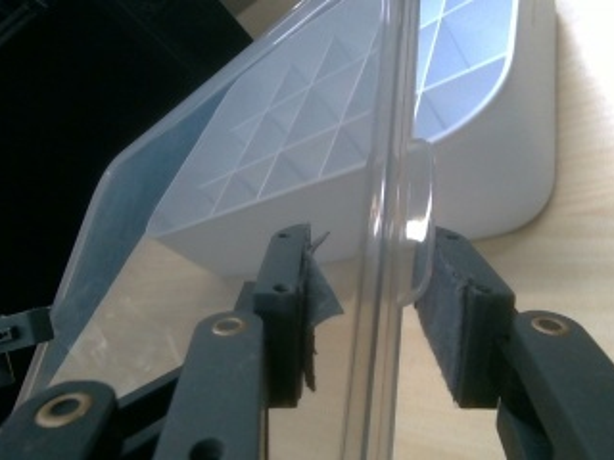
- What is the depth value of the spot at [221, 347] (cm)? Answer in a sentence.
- The depth of the spot at [221, 347] is 7 centimetres.
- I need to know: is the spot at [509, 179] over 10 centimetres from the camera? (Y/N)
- Y
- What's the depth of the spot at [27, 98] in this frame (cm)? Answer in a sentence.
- Along the camera's viewing axis, the spot at [27, 98] is 116 centimetres out.
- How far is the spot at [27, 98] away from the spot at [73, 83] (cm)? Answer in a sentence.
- The segment joining the spot at [27, 98] and the spot at [73, 83] has a length of 14 centimetres.
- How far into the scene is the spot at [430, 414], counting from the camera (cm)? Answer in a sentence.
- Seen from the camera, the spot at [430, 414] lies at a depth of 19 centimetres.
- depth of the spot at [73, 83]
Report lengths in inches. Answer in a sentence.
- The depth of the spot at [73, 83] is 49 inches.
